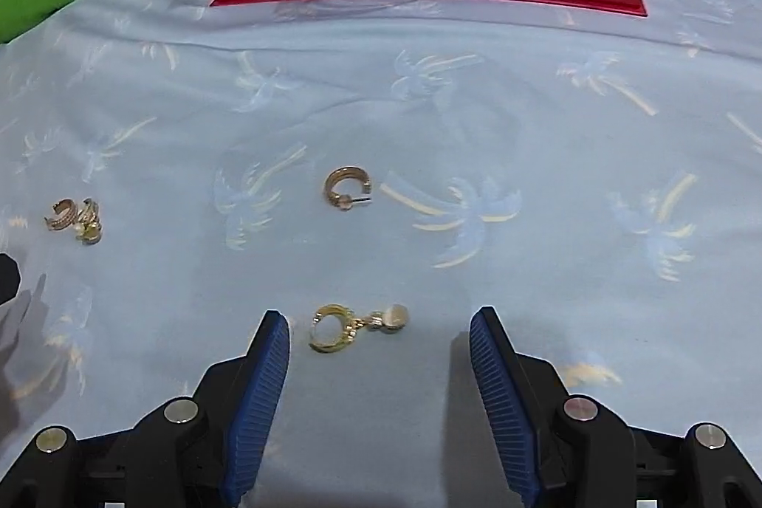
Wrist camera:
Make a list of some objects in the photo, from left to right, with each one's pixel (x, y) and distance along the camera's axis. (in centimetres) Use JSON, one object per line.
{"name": "gold earring", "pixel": [65, 210], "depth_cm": 19.1}
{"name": "gold earring", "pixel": [89, 233], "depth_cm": 17.5}
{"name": "gold earring", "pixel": [394, 317], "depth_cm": 13.6}

